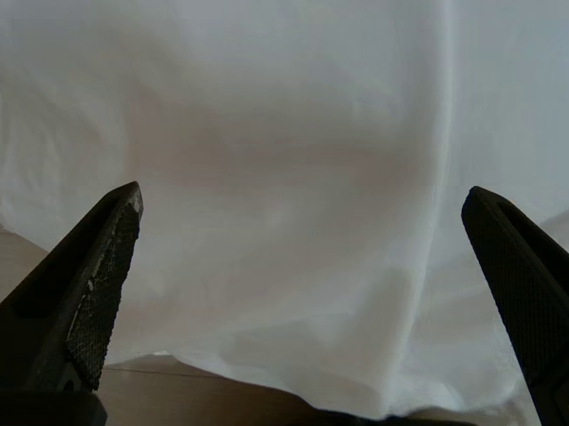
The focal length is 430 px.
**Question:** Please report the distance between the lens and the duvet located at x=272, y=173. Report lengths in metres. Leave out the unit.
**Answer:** 0.149

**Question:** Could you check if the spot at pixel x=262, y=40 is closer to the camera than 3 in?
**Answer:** no

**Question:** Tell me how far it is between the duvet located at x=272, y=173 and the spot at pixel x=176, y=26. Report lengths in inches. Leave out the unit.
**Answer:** 2.2

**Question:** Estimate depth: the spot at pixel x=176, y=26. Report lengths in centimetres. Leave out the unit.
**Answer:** 12.3

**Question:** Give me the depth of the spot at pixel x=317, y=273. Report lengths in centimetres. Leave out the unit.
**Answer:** 17.7

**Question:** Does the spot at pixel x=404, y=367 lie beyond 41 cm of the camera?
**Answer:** no

